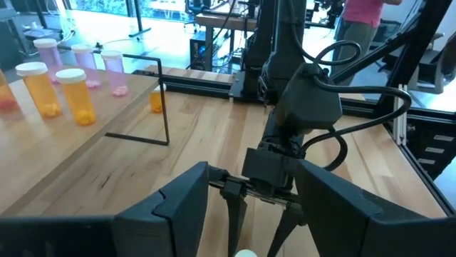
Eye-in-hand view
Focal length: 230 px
In standard image coordinates, is the x value of the small bottle located at (72,77) less than half the image width?
Yes
If only the left half of the picture were kept, would the small bottle located at (72,77) be cropped out?
No
